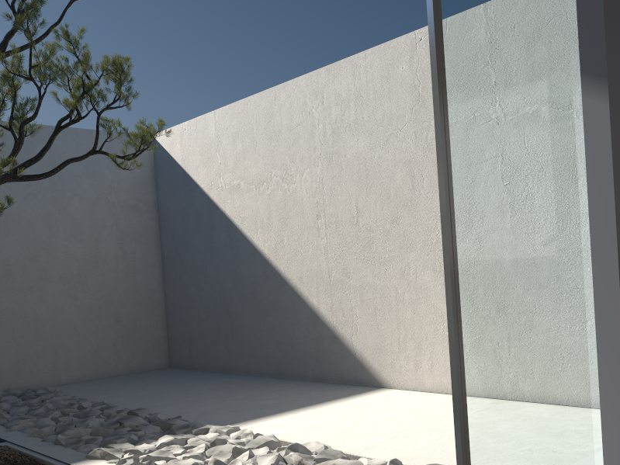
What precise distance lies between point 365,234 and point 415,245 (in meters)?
0.53

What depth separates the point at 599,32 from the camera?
2648 mm

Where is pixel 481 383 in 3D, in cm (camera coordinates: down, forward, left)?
(47, 212, -53)

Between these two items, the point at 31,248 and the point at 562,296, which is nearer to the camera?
the point at 562,296

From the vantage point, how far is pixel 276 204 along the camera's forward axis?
6.56m

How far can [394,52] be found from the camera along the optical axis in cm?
552

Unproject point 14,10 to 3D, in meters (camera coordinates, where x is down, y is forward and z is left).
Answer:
(-1.16, 3.68, 1.56)

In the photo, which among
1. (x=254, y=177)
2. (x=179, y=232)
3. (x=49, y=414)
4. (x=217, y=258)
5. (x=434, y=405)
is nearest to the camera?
(x=434, y=405)

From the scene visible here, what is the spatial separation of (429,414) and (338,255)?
6.21 feet

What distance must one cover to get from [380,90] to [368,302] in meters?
1.71

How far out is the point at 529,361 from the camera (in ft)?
7.63

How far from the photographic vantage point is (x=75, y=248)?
736cm

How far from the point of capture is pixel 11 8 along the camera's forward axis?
144 inches

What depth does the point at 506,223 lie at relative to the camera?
2.29 m

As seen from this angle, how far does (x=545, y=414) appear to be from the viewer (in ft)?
7.77

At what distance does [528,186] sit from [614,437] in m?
1.03

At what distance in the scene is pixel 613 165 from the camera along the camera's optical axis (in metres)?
2.61

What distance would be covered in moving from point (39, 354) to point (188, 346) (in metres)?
1.62

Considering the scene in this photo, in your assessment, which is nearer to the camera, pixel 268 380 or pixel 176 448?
pixel 176 448

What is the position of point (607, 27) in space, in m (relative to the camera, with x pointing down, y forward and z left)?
(-0.75, 2.65, -1.09)

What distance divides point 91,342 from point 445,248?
20.0ft

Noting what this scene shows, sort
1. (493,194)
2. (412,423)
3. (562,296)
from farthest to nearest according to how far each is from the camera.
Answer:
(412,423) → (562,296) → (493,194)

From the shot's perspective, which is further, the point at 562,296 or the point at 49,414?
the point at 49,414
